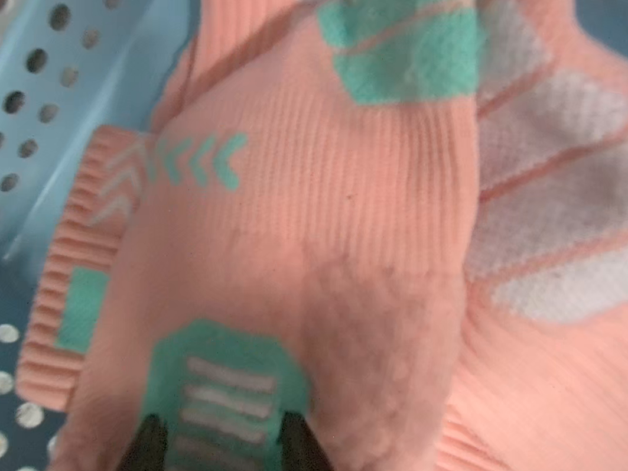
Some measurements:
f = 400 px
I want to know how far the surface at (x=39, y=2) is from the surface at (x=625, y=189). approx 14.1 centimetres
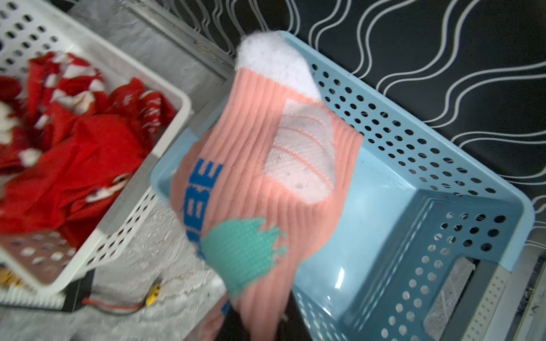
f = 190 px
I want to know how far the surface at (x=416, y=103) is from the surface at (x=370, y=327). approx 24.1 centimetres
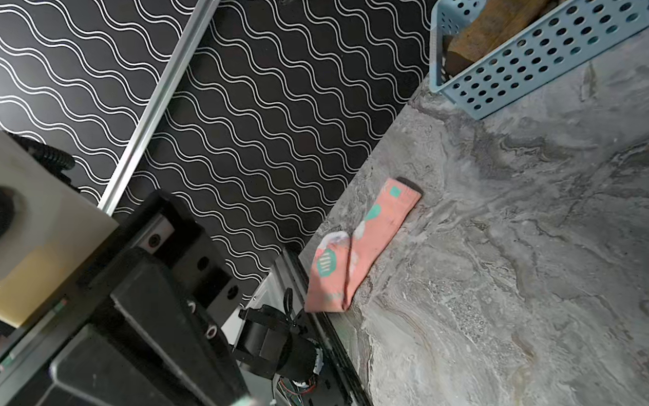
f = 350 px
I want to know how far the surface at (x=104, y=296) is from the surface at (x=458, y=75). approx 49.6 centimetres
